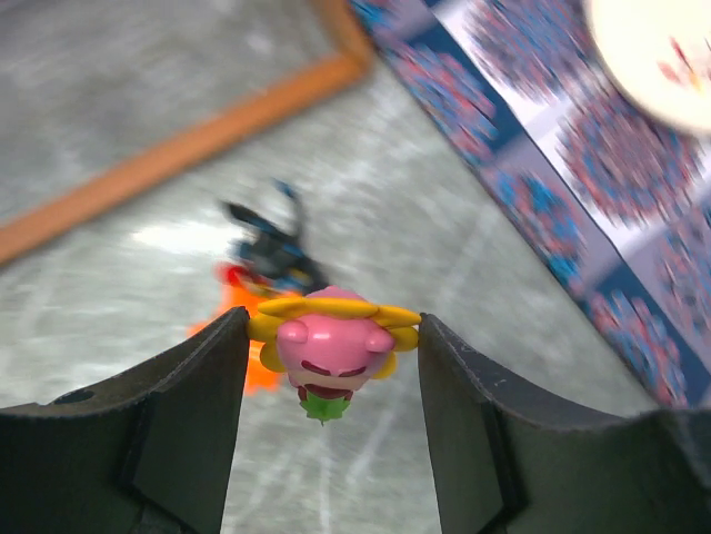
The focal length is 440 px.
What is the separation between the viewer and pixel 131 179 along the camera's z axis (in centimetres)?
28.9

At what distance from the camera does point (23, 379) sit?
0.300 meters

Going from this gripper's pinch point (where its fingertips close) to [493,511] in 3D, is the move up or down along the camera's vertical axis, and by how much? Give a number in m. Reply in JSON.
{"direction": "down", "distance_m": 0.021}

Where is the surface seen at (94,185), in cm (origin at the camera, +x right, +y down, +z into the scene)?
(-17.3, -5.6, 28.7)

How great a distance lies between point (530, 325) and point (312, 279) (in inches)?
6.51

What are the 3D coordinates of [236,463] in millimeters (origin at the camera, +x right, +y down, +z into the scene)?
(-83, 136, 304)

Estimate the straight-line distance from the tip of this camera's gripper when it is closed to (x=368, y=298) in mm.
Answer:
168

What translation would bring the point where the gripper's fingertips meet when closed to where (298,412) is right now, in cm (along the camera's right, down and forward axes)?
(-3.4, 8.3, 15.9)

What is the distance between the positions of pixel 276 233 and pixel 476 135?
0.165m

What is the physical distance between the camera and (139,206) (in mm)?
312

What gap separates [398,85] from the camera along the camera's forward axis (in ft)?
1.073

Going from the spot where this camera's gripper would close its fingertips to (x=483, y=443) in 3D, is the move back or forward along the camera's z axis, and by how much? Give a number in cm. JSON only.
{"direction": "back", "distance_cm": 7.8}

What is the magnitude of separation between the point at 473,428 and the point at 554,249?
274 mm

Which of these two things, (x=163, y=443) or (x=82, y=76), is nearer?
(x=163, y=443)

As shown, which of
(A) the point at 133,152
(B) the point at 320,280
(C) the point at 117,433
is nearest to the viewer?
(C) the point at 117,433

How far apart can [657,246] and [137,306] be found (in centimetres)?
38.8

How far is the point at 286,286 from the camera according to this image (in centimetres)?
26.8

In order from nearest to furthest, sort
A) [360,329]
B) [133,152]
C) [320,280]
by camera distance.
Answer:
[360,329], [320,280], [133,152]

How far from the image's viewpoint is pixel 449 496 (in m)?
0.096

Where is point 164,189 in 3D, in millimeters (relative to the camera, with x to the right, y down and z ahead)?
(-137, -58, 313)

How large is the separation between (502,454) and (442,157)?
289 millimetres

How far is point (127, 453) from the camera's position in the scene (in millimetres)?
65

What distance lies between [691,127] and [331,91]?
0.897 feet

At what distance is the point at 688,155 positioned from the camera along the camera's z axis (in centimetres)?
33.4

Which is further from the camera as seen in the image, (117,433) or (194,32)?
(194,32)

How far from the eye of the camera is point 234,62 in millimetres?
320

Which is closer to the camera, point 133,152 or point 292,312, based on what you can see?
point 292,312
